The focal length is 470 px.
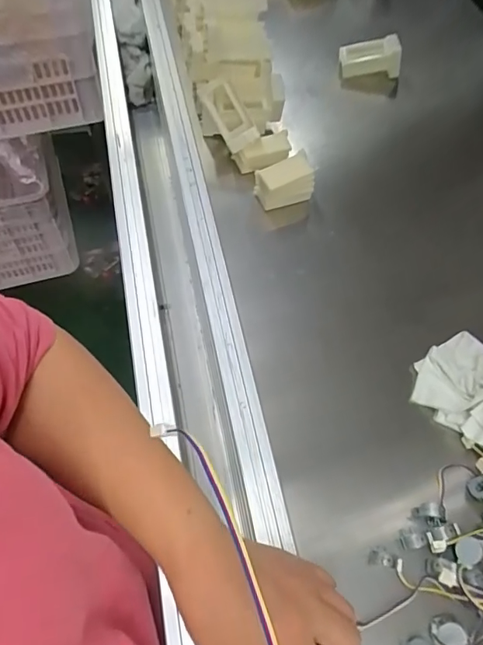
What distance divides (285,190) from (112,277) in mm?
1019

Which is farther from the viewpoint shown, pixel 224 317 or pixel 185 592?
pixel 224 317

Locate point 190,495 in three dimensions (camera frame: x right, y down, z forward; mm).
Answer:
(-33, 110, 302)

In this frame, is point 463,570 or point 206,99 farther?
point 206,99

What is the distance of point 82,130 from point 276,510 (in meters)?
1.976

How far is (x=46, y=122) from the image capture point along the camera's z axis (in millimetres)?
1027

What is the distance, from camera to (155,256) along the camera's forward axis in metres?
0.725

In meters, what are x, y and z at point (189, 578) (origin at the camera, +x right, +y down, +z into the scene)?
(-0.031, 0.149, 0.276)

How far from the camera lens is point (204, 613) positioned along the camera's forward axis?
0.881 feet

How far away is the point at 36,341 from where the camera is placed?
0.313 m

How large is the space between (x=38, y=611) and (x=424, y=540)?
0.379 meters

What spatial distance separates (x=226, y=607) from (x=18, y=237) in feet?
4.080

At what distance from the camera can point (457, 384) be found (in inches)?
21.42

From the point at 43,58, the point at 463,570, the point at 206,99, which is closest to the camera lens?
the point at 463,570

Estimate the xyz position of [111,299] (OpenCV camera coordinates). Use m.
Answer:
(-0.440, -0.078, 1.600)

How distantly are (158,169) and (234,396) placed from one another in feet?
1.419

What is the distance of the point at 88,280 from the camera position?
1.546 meters

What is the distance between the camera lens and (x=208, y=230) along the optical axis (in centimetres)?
49.4

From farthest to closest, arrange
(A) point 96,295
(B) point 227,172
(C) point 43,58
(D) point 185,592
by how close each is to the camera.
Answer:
(A) point 96,295
(C) point 43,58
(B) point 227,172
(D) point 185,592

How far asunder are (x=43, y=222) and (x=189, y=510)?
3.764ft

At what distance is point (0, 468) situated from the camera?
0.227 m

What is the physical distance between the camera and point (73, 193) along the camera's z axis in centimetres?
173.8

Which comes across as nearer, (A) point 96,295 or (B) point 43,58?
(B) point 43,58
